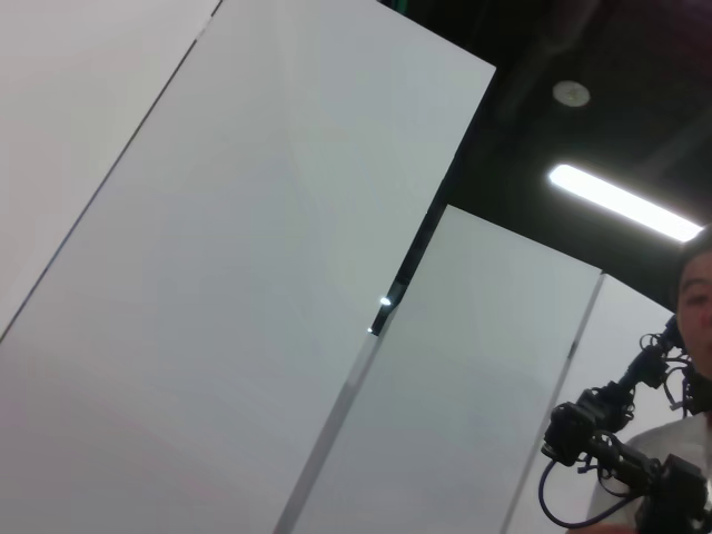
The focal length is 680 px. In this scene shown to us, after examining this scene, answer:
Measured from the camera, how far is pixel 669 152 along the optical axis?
3.82m

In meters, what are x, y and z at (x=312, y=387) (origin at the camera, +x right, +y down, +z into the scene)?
(-0.045, 0.142, 0.820)

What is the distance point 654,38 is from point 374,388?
8.693 feet

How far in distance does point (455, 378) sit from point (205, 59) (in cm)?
82.5

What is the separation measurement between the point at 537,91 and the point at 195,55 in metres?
3.26

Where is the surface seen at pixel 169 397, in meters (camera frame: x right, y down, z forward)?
(-0.208, 0.148, 0.791)

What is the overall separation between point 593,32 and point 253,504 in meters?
3.19

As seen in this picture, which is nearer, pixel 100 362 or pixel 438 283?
pixel 100 362

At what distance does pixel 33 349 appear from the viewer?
771 mm

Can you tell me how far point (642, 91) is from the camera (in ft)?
11.61

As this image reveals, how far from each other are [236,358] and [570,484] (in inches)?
35.02

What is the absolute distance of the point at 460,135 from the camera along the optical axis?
938 millimetres

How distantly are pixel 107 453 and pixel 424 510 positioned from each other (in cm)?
74.0

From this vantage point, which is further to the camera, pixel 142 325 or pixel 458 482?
pixel 458 482

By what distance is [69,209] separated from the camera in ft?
2.58

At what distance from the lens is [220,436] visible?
792 millimetres

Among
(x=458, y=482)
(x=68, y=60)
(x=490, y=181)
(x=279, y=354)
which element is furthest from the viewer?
(x=490, y=181)

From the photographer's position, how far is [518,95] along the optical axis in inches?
147.95

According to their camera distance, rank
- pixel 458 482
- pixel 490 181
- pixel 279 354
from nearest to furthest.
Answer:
pixel 279 354 < pixel 458 482 < pixel 490 181

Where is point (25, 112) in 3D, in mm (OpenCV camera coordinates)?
(-309, -151, 654)

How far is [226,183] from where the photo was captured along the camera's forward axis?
860 mm

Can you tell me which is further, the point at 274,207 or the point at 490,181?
the point at 490,181

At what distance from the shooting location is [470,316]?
4.759ft
